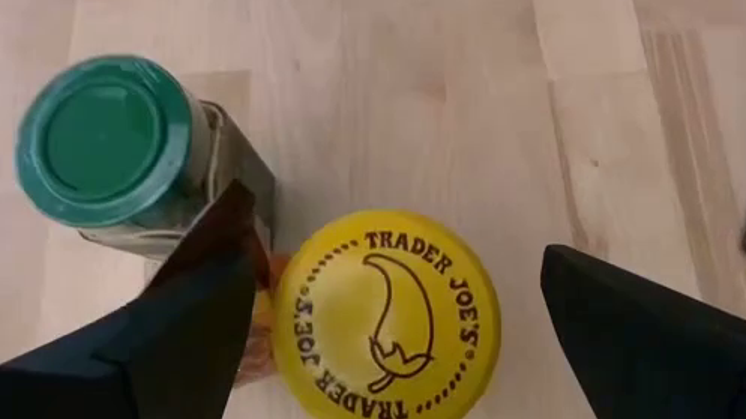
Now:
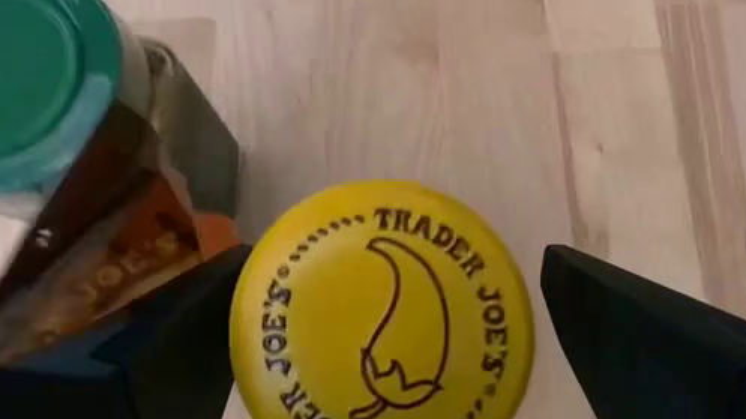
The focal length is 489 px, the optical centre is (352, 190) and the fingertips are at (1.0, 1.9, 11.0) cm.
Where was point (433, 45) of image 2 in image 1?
[439, 81]
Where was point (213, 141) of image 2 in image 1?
[257, 178]
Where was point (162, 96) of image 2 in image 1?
[218, 145]
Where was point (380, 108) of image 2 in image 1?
[397, 137]
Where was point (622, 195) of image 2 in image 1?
[617, 203]
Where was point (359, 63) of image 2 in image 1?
[376, 100]
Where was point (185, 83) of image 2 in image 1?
[233, 132]
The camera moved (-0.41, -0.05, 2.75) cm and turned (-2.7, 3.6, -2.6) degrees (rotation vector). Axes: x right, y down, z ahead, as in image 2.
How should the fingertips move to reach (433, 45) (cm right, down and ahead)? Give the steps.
Same point in image 1: (439, 81)
Lens distortion: small
With the camera's turn undone = (439, 81) rotated by (2.7, -3.6, 2.6) degrees = (414, 61)
Parallax in x = 414 - 433 = -19 px
Pixels from centre = 414 - 352 = 62 px
Depth = (focal length * move right - pixels from centre * move ahead) / parallax = (489 * (-0.41) - 62 * 2.75) / (-19) = (-200.49 - 170.5) / (-19) = -370.99 / (-19) = 19.5 cm
Right of the camera = (x - centre x) * depth / focal length = (433 - 352) * 19.5 / 489 = 3.2 cm
Down from the camera = (y - centre y) * depth / focal length = (45 - 190) * 19.5 / 489 = -5.8 cm
Offset = (right, down, depth) - fingertips = (3.2, -5.8, 19.5) - (1.0, 1.9, 11.0) = (2.2, -7.7, 8.5) cm
Would closing now pinch that exact spot? no
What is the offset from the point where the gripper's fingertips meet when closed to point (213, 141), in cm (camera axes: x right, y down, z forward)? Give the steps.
Same point in image 1: (257, 178)
Lens distortion: small, but the point shifts too little to triangulate reliably
Depth ~ 15.1 cm
Right of the camera = (x - centre x) * depth / focal length = (213 - 352) * 15.1 / 489 = -4.3 cm
Down from the camera = (y - centre y) * depth / focal length = (141 - 190) * 15.1 / 489 = -1.5 cm
Offset = (right, down, depth) - fingertips = (-4.3, -1.5, 15.1) - (1.0, 1.9, 11.0) = (-5.3, -3.4, 4.1) cm
Would closing now pinch that exact spot? no
